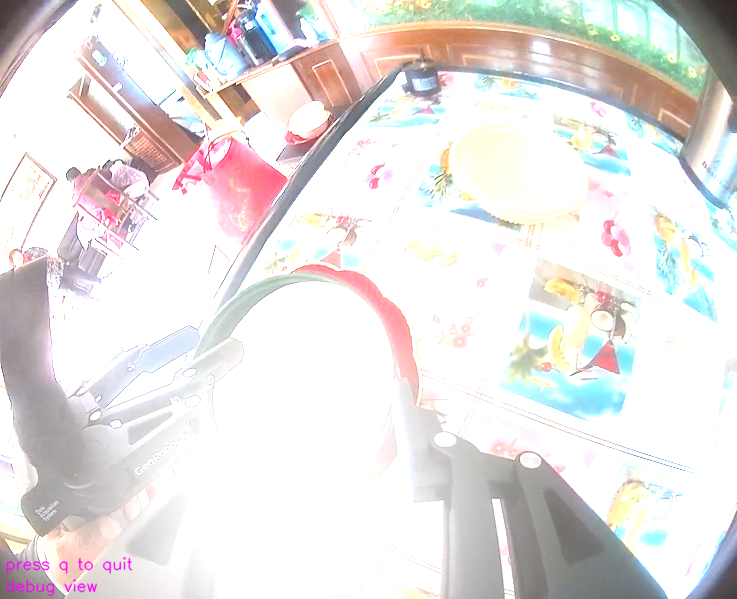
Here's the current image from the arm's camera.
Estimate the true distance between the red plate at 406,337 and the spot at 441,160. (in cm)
Looks like 24.0 cm.
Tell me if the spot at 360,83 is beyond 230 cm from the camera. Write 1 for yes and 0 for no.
0
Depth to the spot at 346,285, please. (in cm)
Looks like 19.9 cm.
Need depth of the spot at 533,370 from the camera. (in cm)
The spot at 533,370 sits about 19.5 cm away.
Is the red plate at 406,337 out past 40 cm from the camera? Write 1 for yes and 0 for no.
0
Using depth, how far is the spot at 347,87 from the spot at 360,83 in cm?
Around 7.0 cm.
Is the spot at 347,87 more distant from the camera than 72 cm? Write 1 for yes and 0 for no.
1
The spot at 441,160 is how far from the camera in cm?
30.3 cm or so.
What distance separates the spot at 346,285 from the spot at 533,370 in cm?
Close to 16.1 cm.
